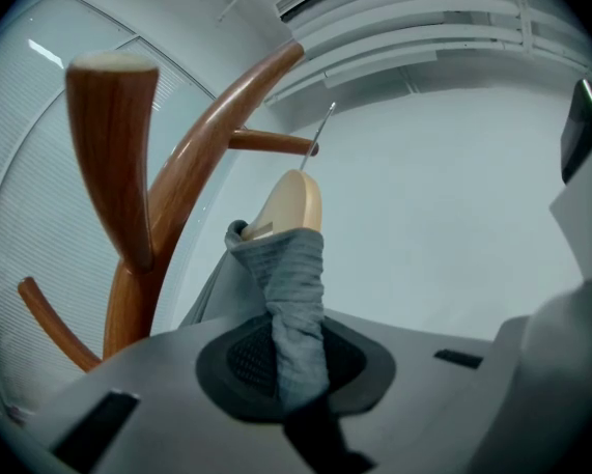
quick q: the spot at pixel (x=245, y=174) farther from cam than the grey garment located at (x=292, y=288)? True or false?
True.
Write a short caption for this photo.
A gripper holds a grey garment on a pale wooden hanger beside a brown branching coat stand.
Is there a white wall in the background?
Yes, a plain white wall fills much of the background.
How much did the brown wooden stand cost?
The photo can't tell us its price.
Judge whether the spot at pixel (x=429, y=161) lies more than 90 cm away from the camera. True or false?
False.
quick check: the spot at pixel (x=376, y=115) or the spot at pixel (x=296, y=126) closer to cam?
The spot at pixel (x=376, y=115).
